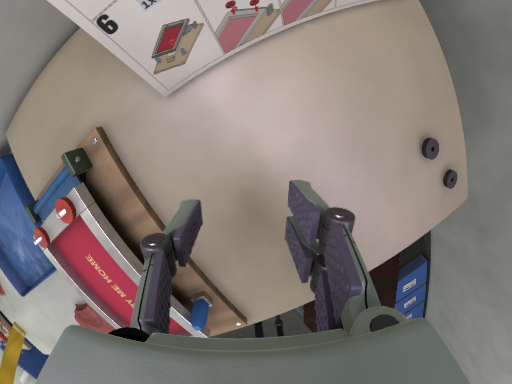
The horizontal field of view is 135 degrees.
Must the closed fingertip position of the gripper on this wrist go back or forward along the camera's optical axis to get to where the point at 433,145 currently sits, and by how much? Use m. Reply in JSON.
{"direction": "forward", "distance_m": 0.133}

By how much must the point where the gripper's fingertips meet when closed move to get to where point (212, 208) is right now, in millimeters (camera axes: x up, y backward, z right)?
(-4, -165, -53)

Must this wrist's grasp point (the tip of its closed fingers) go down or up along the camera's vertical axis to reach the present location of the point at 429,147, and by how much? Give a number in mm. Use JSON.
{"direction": "up", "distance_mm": 90}

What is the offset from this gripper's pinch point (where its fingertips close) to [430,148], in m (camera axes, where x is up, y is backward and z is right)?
(0.088, -0.134, 0.285)

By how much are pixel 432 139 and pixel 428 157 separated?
0.030 m

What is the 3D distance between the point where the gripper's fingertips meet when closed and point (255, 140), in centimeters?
16.0

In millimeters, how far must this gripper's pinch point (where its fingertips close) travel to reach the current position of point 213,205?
172

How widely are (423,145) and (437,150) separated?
0.104 ft

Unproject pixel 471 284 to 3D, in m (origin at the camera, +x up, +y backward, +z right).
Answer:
(-0.630, -0.852, 1.467)

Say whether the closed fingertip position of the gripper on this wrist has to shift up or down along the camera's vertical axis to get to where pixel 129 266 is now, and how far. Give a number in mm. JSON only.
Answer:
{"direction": "down", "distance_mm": 77}

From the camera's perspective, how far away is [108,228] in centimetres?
22.7

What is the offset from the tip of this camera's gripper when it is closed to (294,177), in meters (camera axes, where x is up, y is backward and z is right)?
(0.038, -0.156, 0.058)

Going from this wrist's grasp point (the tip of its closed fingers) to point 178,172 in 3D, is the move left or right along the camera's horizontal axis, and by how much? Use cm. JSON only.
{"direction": "left", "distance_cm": 9.6}

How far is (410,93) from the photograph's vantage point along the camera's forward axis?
0.815 feet

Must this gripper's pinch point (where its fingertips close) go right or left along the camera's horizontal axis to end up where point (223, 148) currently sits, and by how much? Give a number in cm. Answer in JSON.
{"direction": "left", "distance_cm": 3.4}

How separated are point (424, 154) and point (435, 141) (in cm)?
3.1

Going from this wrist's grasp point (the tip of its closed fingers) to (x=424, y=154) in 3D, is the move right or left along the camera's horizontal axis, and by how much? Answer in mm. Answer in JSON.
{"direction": "right", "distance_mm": 277}

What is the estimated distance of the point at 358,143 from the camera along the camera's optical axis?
0.273 metres

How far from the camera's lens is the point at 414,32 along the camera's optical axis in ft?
0.695

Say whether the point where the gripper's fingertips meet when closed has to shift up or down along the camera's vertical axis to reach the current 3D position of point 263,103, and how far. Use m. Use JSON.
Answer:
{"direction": "up", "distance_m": 0.127}
